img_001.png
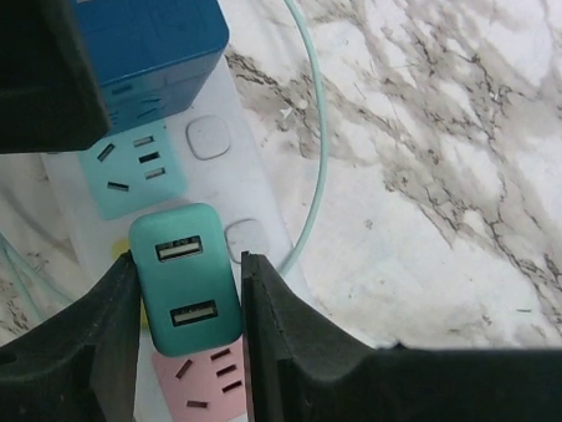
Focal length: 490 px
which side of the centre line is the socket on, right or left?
Left.
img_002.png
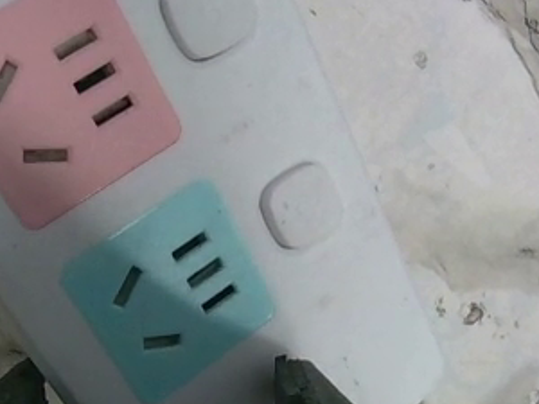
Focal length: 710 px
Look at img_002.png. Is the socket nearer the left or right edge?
Left.
